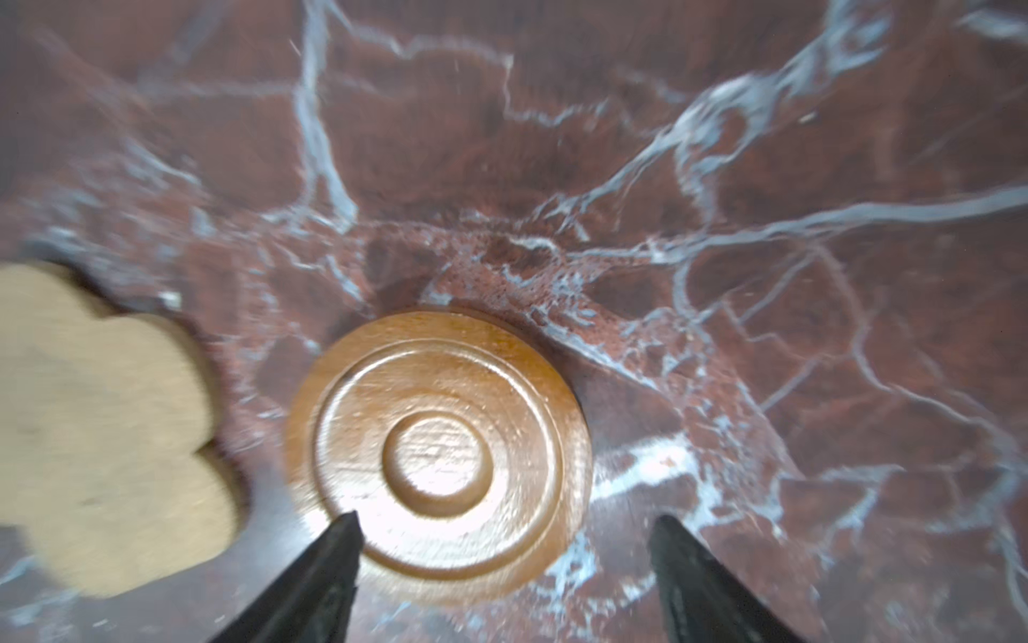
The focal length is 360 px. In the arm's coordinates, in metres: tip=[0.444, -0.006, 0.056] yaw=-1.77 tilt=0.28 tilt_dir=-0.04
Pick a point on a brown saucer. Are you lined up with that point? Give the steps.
Brown saucer: at (437, 436)
Where the gripper would land: (500, 459)
Gap right in the picture ~ -0.022 m
Gap up in the picture ~ 0.007 m
Picture right, in the arm's axes = (cos(yaw), sin(yaw)) = (cos(-1.77), sin(-1.77)) = (-0.198, -0.980)
Picture up, in the arm's axes = (-sin(yaw), cos(yaw)) = (0.980, -0.198)
Move = gap right * picture right + gap up * picture up = -0.022 * (-0.198, -0.980) + 0.007 * (0.980, -0.198) = (0.011, 0.020) m
Goal = tip + move = (0.444, -0.006) + (0.011, 0.020) = (0.455, 0.014) m
Distance to move = sqrt(0.011**2 + 0.020**2) = 0.023 m
Lined up (within 0.02 m)? 0.023 >= 0.02, so no
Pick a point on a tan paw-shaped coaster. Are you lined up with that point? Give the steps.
Tan paw-shaped coaster: at (123, 507)
Where the gripper would land: (500, 459)
Gap right in the picture ~ -0.147 m
Gap up in the picture ~ -0.026 m
Picture right, in the arm's axes = (cos(yaw), sin(yaw)) = (cos(-1.77), sin(-1.77)) = (-0.198, -0.980)
Picture up, in the arm's axes = (-sin(yaw), cos(yaw)) = (0.980, -0.198)
Move = gap right * picture right + gap up * picture up = -0.147 * (-0.198, -0.980) + (-0.026) * (0.980, -0.198) = (0.004, 0.149) m
Goal = tip + move = (0.444, -0.006) + (0.004, 0.149) = (0.448, 0.143) m
Distance to move = sqrt(0.004**2 + 0.149**2) = 0.149 m
Lined up (within 0.02 m)? 0.149 >= 0.02, so no
